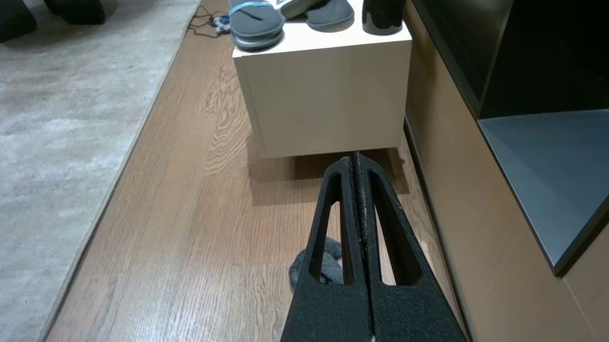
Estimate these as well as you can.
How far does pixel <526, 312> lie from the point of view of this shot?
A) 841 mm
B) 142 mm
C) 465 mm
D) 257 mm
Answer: C
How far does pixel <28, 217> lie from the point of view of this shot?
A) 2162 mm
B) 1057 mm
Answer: B
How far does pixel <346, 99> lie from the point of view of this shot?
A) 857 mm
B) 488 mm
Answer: A
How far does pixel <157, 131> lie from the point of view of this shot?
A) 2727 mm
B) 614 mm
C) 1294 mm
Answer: C
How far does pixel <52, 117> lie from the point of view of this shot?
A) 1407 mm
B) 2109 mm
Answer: A
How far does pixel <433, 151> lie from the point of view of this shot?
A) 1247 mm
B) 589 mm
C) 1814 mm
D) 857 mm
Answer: D
